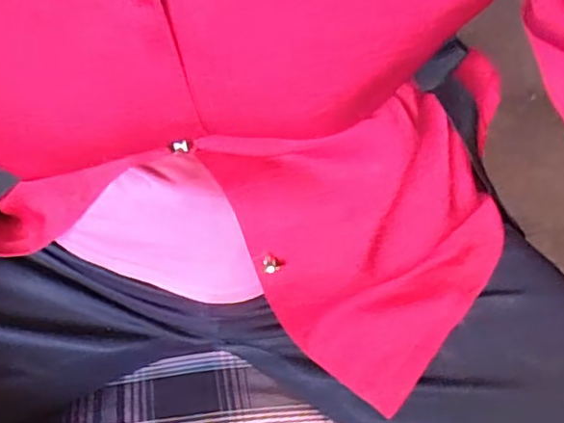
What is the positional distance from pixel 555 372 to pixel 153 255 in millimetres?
249

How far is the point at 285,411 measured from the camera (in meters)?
0.43

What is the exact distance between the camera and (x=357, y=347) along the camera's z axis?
14.45 inches

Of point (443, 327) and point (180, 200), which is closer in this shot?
point (180, 200)

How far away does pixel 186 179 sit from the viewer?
312mm

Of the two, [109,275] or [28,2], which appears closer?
[28,2]

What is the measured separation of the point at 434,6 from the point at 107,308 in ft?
0.93

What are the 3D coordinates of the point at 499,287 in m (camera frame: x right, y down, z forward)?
(0.139, 0.049, 0.389)

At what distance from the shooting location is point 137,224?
0.34 m

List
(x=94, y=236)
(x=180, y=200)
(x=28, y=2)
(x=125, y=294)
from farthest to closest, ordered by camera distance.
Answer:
(x=125, y=294) → (x=94, y=236) → (x=180, y=200) → (x=28, y=2)

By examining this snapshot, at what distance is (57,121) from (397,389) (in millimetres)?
244

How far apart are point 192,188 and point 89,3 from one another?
0.12 metres

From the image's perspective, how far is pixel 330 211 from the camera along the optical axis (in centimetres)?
32.2

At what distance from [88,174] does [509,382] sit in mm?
271

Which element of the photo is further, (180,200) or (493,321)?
(493,321)

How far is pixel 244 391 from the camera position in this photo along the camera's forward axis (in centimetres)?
43.9

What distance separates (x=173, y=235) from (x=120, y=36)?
13.3cm

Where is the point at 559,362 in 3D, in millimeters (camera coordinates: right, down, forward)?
(168, 92, 366)

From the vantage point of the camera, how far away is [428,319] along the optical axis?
0.37 m

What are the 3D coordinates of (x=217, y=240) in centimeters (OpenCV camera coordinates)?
(-3.3, 1.6, 32.0)

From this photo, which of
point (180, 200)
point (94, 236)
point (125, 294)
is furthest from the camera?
point (125, 294)

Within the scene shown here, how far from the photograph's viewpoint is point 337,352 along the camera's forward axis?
368mm

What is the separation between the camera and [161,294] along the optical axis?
38.0 cm
